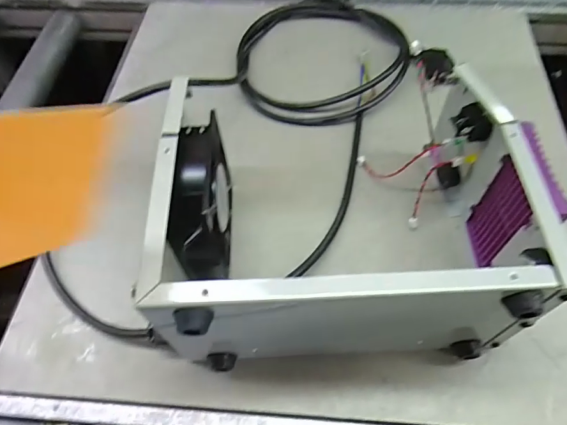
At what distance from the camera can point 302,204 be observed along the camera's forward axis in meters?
0.475

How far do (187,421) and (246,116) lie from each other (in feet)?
1.138

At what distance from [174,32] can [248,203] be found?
33.0 centimetres

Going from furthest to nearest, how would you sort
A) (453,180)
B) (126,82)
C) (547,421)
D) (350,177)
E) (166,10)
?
1. (166,10)
2. (126,82)
3. (350,177)
4. (453,180)
5. (547,421)

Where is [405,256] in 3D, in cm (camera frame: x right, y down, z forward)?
(12.7, 4.5, 43.4)

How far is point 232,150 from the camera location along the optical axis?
507 millimetres

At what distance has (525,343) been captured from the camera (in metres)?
0.387

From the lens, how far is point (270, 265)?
1.417 feet

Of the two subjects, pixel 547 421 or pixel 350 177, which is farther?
pixel 350 177

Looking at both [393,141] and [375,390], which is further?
[393,141]

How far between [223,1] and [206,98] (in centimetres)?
23.9

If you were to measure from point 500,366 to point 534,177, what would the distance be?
18.5 cm

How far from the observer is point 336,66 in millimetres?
586

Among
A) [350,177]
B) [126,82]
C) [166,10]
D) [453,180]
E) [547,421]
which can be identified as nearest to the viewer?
[547,421]

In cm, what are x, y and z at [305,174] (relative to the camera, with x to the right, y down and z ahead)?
(2.6, -4.4, 49.3)

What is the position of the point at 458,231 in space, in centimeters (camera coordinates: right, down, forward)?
(19.0, 2.0, 45.0)

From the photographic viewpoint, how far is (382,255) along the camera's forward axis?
438 millimetres

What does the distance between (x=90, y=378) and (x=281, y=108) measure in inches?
14.44

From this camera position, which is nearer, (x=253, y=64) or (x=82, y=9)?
(x=253, y=64)

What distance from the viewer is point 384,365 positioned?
38.4 centimetres

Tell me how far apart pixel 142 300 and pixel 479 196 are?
0.325 m

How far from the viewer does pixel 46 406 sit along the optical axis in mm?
380

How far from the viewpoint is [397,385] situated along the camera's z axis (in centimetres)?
37.4
